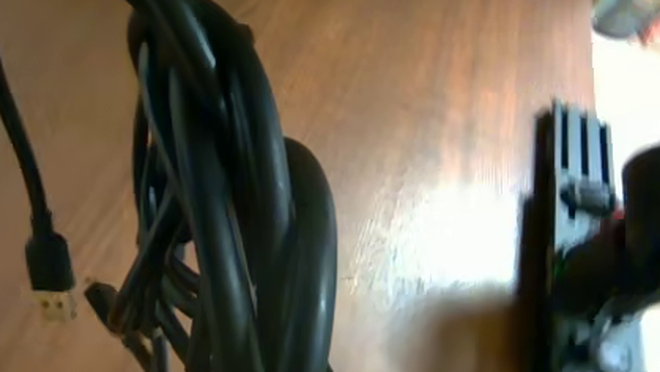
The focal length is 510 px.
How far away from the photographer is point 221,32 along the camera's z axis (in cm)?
8.1

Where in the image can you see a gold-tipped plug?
[51,278]

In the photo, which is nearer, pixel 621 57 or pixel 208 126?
pixel 208 126

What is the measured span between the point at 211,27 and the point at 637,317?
0.43 meters

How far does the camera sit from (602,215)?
0.46 metres

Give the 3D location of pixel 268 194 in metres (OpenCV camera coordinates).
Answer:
(-0.010, 0.001, 0.079)

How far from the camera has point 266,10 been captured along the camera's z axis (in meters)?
0.53

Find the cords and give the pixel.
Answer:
(240,207)

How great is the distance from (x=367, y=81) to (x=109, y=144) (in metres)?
0.25

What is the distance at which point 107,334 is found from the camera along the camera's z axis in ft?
1.07

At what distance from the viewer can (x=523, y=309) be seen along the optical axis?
42.6cm

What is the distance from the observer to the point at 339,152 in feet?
1.50

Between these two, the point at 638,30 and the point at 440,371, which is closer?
the point at 440,371

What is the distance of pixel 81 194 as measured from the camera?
36.9 cm

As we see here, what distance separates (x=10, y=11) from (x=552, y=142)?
52.6 centimetres

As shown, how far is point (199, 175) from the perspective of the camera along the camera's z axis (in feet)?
0.26

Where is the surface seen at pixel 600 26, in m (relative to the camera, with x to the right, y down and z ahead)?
(1.098, -0.655, 2.197)

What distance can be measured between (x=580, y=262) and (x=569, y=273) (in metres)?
0.01

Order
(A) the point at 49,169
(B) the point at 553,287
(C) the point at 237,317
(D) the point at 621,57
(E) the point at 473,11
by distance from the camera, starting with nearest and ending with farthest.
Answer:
(C) the point at 237,317, (A) the point at 49,169, (B) the point at 553,287, (E) the point at 473,11, (D) the point at 621,57
